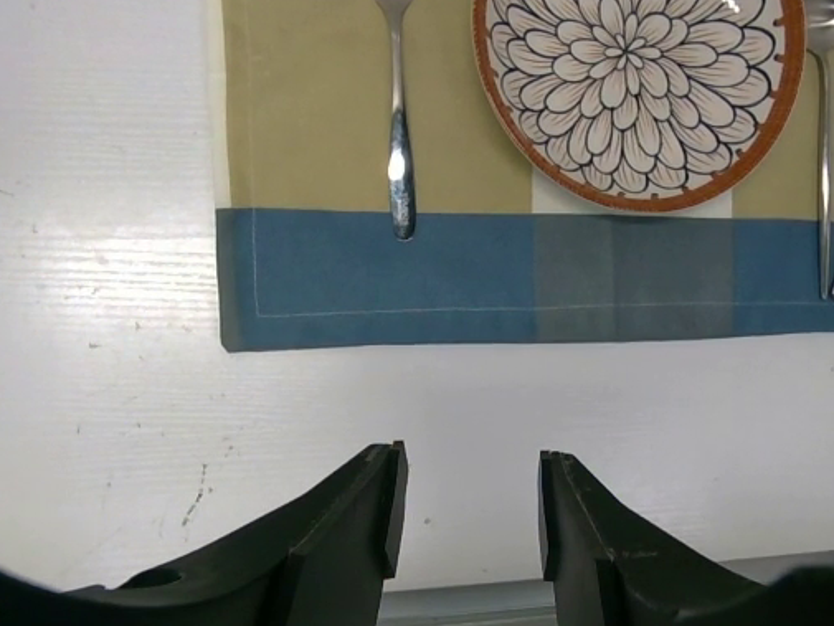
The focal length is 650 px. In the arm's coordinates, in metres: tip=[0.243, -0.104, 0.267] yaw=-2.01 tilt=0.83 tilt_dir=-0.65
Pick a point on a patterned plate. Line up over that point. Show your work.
Patterned plate: at (646, 96)
Going straight down, the gripper lands at: (393, 385)
Offset right in the picture ≈ 0.157 m
Offset up in the picture ≈ 0.182 m
Picture right, in the arm's axes = (cos(yaw), sin(yaw)) = (cos(-2.01), sin(-2.01)) = (-0.425, -0.905)
Picture up, in the arm's axes = (-sin(yaw), cos(yaw)) = (0.905, -0.425)
Move = offset right × picture right + offset up × picture up = 0.157 × (-0.425, -0.905) + 0.182 × (0.905, -0.425) = (0.098, -0.219) m
Goal = tip + move = (0.243, -0.104) + (0.098, -0.219) = (0.341, -0.323) m
Distance to move = √(0.098² + (-0.219)²) = 0.240 m
Lined up before moving (within 0.02 m)? 0.240 ≥ 0.02, so no
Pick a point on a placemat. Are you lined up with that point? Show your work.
Placemat: at (514, 261)
Going straight down, the gripper lands at: (393, 385)
Offset right in the picture ≈ 0.074 m
Offset up in the picture ≈ 0.077 m
Picture right, in the arm's axes = (cos(yaw), sin(yaw)) = (cos(-2.01), sin(-2.01)) = (-0.425, -0.905)
Picture up, in the arm's axes = (-sin(yaw), cos(yaw)) = (0.905, -0.425)
Move = offset right × picture right + offset up × picture up = 0.074 × (-0.425, -0.905) + 0.077 × (0.905, -0.425) = (0.038, -0.100) m
Goal = tip + move = (0.243, -0.104) + (0.038, -0.100) = (0.281, -0.204) m
Distance to move = √(0.038² + (-0.100)²) = 0.107 m
Lined up (within 0.02 m)? 0.107 ≥ 0.02, so no
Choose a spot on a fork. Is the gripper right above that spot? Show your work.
Fork: at (403, 190)
Going straight down, the gripper lands at: (393, 385)
Offset right in the picture ≈ 0.006 m
Offset up in the picture ≈ 0.117 m
Picture right, in the arm's axes = (cos(yaw), sin(yaw)) = (cos(-2.01), sin(-2.01)) = (-0.425, -0.905)
Picture up, in the arm's axes = (-sin(yaw), cos(yaw)) = (0.905, -0.425)
Move = offset right × picture right + offset up × picture up = 0.006 × (-0.425, -0.905) + 0.117 × (0.905, -0.425) = (0.103, -0.055) m
Goal = tip + move = (0.243, -0.104) + (0.103, -0.055) = (0.346, -0.159) m
Distance to move = √(0.103² + (-0.055)²) = 0.117 m
Lined up (within 0.02 m)? 0.117 ≥ 0.02, so no
